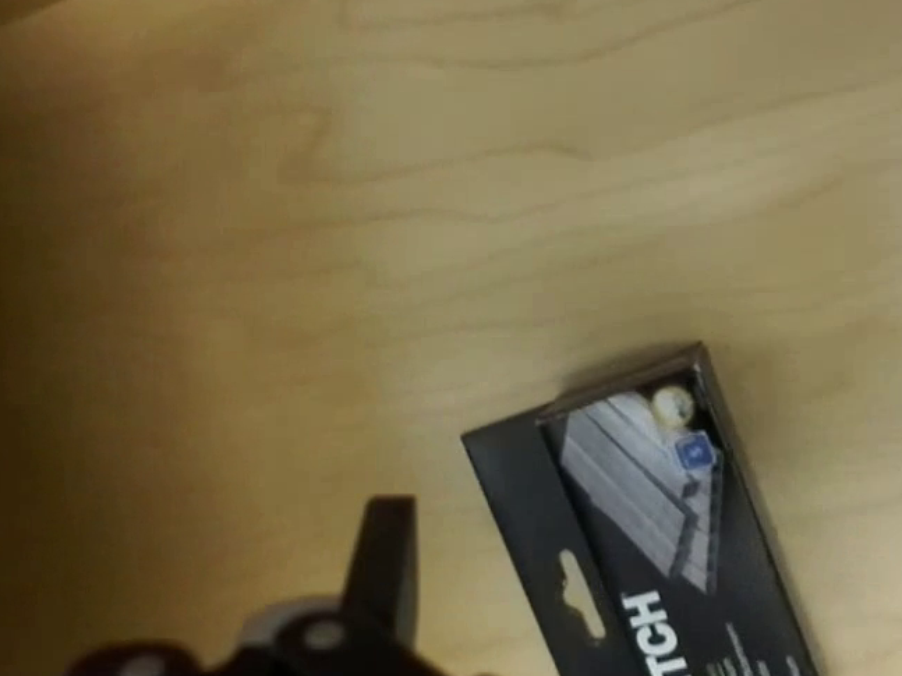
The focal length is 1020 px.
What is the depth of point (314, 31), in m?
0.269
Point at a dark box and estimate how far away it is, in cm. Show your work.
Pixel: (654, 569)
Edges: (542, 632), (774, 548)
Size in pixels = √((774 − 542)² + (632 − 548)²) = 247 px
Actual size ≈ 6.9 cm
Depth = focal length × actual size ÷ size in pixels = 1020 × 6.9 ÷ 247 = 28.5 cm
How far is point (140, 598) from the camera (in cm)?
32.4
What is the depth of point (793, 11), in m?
0.237
